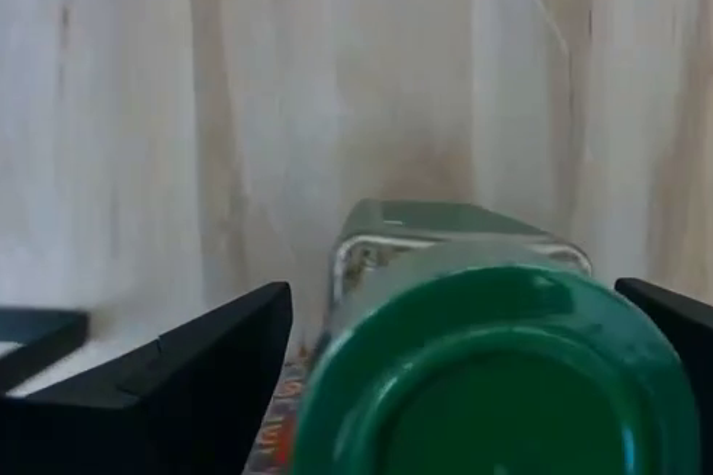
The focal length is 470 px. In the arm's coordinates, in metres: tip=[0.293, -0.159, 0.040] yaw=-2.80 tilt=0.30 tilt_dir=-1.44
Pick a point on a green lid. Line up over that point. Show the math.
Green lid: at (495, 379)
Spot straight below the gripper: (447, 299)
Gap right in the image ≈ -0.002 m
Gap up in the image ≈ 0.002 m
Image right, in the arm's axes = (cos(yaw), sin(yaw)) = (cos(-2.80), sin(-2.80)) = (-0.942, -0.335)
Image up, in the arm's axes = (-sin(yaw), cos(yaw)) = (0.335, -0.942)
Move = gap right * image right + gap up * image up = -0.002 * (-0.942, -0.335) + 0.002 * (0.335, -0.942) = (0.003, -0.001) m
New position = tip + move = (0.293, -0.159) + (0.003, -0.001) = (0.296, -0.160) m
Length of the move = sqrt(0.003^2 + (-0.001)^2) = 0.003 m
Lined up already (within 0.02 m)? 0.003 < 0.02, so yes
